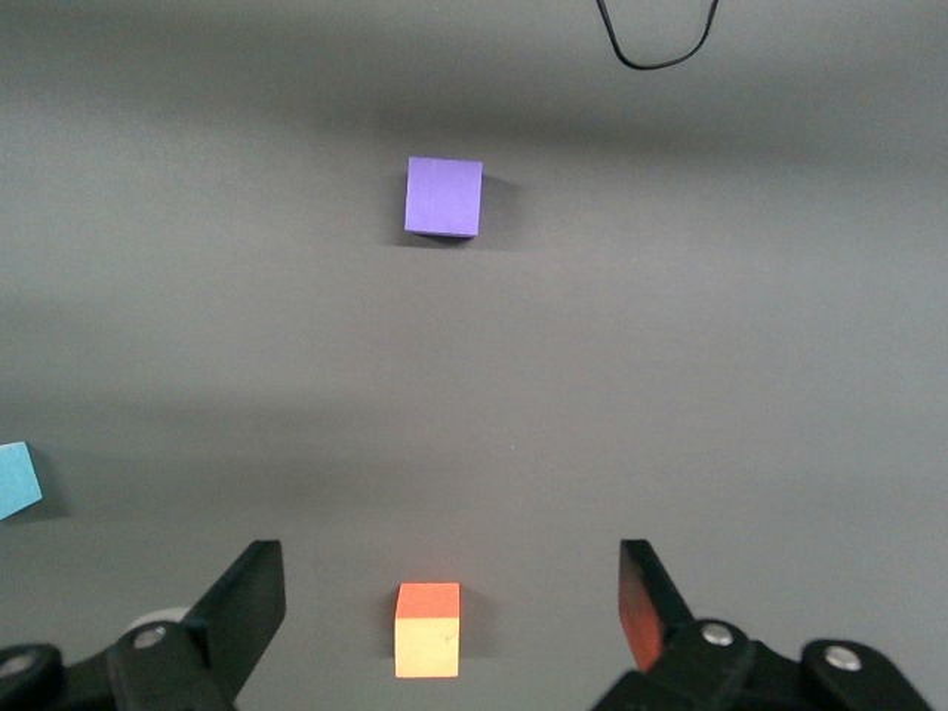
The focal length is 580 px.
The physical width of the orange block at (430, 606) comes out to 6 cm.
